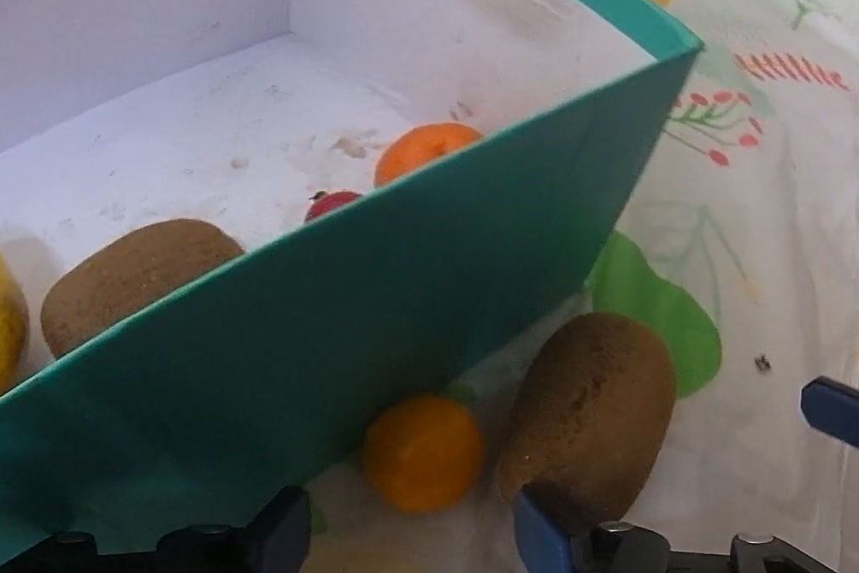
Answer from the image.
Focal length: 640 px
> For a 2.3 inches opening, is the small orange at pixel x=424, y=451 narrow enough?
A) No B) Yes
B)
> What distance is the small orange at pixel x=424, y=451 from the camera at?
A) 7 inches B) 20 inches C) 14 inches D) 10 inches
A)
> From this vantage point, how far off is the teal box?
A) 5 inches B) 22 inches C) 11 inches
C)
